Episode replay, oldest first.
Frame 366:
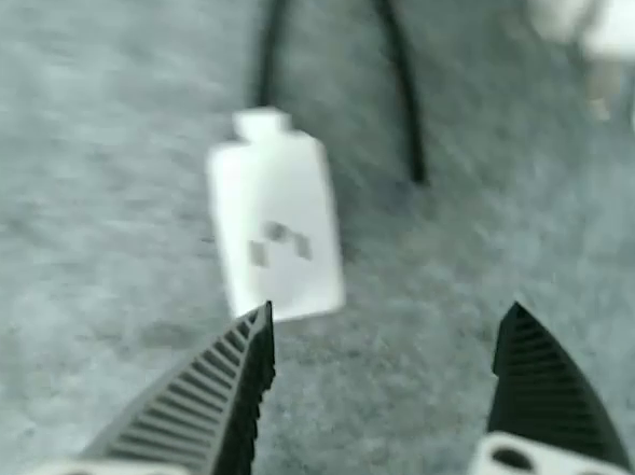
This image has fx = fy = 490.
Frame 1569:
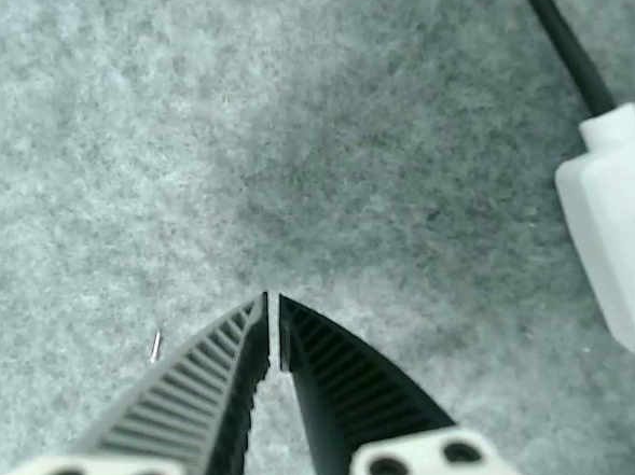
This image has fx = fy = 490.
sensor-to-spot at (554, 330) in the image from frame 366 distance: 148 mm.
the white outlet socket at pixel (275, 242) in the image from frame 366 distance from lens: 131 mm.
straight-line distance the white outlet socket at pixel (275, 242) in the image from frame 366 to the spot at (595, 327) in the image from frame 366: 98 mm.
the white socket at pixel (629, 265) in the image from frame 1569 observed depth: 98 mm.
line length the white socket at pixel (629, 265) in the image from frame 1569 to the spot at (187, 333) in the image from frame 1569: 103 mm.
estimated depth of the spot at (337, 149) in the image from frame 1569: 116 mm.
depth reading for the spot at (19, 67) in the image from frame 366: 121 mm.
